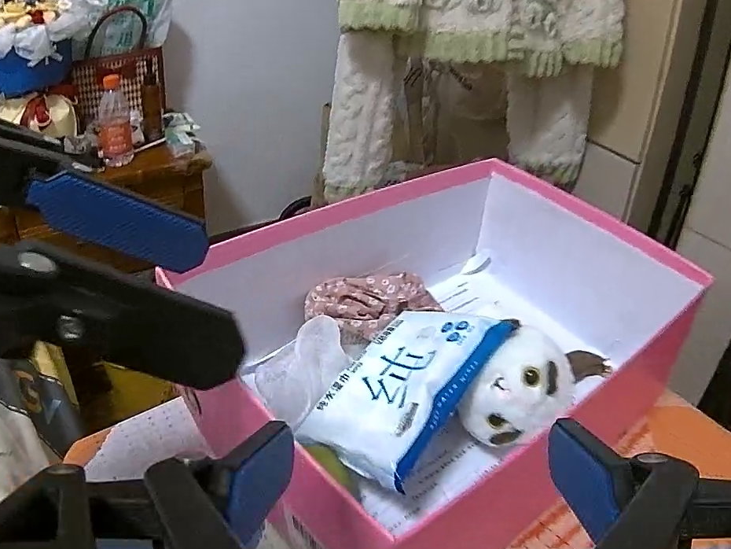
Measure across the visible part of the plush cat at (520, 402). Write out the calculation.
True span ~ 7.2 cm
Endpoints: (487, 445), (561, 351)
Span in the image = sqrt((561 - 487)**2 + (445 - 351)**2) = 120 px
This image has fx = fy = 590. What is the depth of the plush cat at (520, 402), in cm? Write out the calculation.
Depth = focal length * true span / span in the image = 590 * 7.2 / 120 = 35.4 cm
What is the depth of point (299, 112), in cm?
154.9
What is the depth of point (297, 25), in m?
1.398
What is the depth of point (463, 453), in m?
0.360
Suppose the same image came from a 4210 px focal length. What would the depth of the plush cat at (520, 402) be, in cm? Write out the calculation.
Depth = focal length * true span / span in the image = 4210 * 7.2 / 120 = 252.6 cm
